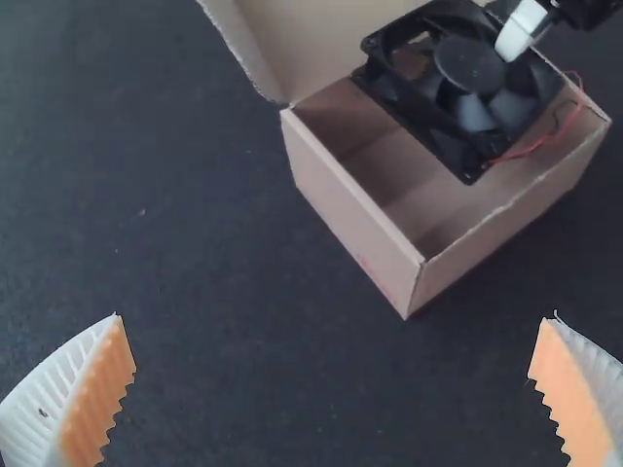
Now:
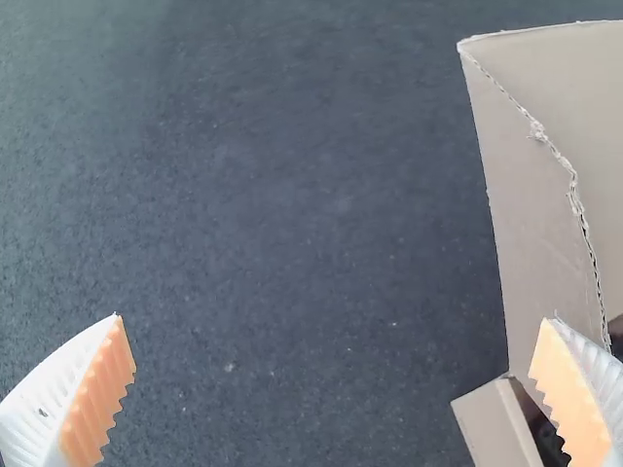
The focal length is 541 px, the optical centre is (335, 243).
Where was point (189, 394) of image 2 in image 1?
[118, 240]
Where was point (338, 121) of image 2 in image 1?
[190, 51]
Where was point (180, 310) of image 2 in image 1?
[105, 190]
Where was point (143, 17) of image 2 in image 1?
[51, 35]
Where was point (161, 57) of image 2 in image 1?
[68, 54]
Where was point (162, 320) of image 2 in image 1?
[93, 201]
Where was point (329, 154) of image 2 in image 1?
[187, 70]
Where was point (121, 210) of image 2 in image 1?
[57, 148]
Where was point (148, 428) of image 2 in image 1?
[93, 274]
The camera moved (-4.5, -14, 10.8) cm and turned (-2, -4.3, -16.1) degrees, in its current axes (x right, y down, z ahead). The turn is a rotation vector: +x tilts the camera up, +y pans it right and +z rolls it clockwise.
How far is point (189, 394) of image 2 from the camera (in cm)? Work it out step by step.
Match in image 1: (118, 240)
Lens distortion: too large to triangulate
Depth by eye ≈ 27.6 cm
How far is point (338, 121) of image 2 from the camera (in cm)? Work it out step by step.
Match in image 1: (190, 51)
Lens distortion: too large to triangulate
Depth by eye ≈ 34.7 cm
